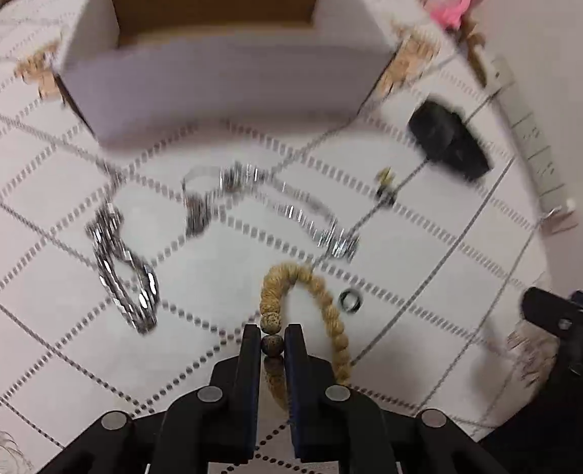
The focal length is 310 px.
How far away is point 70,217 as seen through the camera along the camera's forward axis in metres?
0.169

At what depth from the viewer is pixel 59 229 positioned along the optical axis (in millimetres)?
165

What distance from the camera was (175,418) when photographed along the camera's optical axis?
0.200ft

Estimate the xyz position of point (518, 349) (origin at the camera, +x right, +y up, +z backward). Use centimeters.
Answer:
(20.7, -9.7, -21.3)

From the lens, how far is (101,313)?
6.27 inches

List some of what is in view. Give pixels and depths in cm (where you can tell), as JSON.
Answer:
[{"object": "black band", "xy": [447, 140]}, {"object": "thick silver chain", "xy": [125, 272]}, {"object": "thin silver necklace", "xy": [293, 206]}, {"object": "wooden bead bracelet", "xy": [320, 295]}, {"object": "open white cardboard box", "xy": [216, 74], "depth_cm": 16.1}, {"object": "small black ring", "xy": [351, 300]}]

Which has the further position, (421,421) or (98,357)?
(98,357)

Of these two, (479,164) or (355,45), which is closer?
(355,45)

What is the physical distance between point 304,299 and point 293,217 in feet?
0.174

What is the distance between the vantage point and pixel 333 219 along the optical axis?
0.671 ft

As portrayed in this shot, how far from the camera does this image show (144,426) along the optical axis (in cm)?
6.1

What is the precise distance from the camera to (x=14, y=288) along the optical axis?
0.147 metres

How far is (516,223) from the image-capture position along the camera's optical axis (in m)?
0.246

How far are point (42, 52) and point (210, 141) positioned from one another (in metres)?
0.227

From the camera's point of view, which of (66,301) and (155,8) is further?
(155,8)

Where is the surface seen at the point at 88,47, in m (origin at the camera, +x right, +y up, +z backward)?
(-0.123, 0.121, -0.137)

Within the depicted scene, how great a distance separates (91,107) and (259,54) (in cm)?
10.6

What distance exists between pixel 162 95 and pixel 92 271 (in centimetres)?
11.7
